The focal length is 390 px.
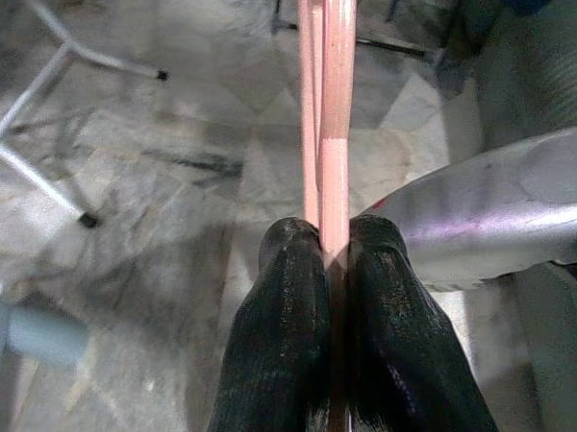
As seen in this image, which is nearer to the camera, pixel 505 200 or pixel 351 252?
pixel 351 252

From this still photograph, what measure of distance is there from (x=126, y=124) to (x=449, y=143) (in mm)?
894

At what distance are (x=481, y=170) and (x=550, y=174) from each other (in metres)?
0.04

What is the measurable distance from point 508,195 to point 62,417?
2.475 ft

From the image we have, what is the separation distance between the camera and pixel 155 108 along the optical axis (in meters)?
1.02

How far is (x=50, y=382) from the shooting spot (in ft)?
2.25

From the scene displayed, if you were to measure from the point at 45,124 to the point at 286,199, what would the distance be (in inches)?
24.09

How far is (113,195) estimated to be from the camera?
34.76 inches

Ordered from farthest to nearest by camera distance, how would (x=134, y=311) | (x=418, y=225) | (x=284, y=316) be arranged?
(x=134, y=311), (x=418, y=225), (x=284, y=316)

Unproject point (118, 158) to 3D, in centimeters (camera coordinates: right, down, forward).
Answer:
(-40.2, -13.6, 92.8)

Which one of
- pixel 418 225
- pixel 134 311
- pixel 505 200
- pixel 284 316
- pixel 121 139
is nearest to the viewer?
pixel 284 316

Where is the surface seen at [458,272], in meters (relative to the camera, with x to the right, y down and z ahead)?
(0.125, 0.041, 0.282)

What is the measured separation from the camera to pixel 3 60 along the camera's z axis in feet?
3.36

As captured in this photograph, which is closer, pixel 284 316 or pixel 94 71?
pixel 284 316

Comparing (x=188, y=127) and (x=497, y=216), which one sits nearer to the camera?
(x=497, y=216)

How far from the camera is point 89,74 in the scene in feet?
3.43

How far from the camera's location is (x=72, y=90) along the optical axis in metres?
1.01

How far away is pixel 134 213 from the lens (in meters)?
0.87

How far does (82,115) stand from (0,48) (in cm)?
32.5

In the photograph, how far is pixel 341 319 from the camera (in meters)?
0.07

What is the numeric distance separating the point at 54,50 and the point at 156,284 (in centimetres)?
74.7

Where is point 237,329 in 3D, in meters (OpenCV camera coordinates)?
(-0.008, 0.019, 0.065)

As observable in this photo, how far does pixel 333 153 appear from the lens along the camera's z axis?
0.08 meters
